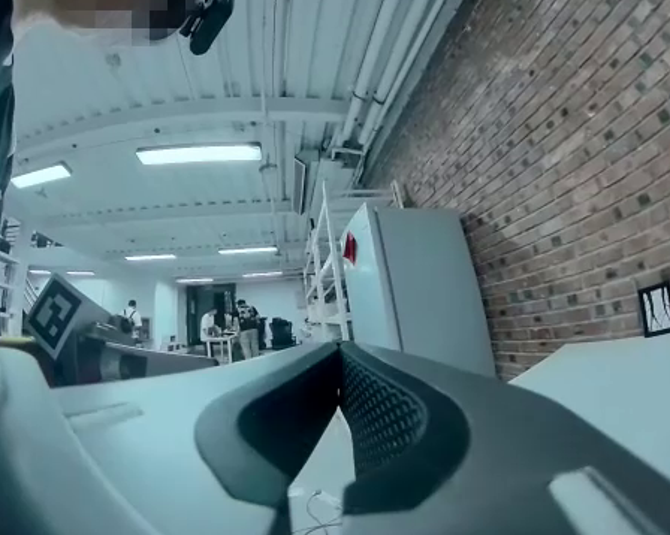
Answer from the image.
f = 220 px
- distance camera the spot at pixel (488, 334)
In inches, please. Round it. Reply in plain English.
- The spot at pixel (488, 334) lies at roughly 39 inches from the camera.
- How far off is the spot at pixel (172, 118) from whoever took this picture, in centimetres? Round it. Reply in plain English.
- The camera is separated from the spot at pixel (172, 118) by 147 centimetres.
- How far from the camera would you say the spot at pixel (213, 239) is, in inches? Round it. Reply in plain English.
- From the viewpoint of this photo, the spot at pixel (213, 239) is 166 inches away.
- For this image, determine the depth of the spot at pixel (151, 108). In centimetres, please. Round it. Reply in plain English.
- In this image, the depth of the spot at pixel (151, 108) is roughly 142 centimetres.
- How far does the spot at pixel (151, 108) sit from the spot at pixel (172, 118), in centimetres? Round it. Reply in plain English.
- Going straight from the spot at pixel (172, 118) to the spot at pixel (151, 108) covers 30 centimetres.
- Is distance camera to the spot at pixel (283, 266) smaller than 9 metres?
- Yes
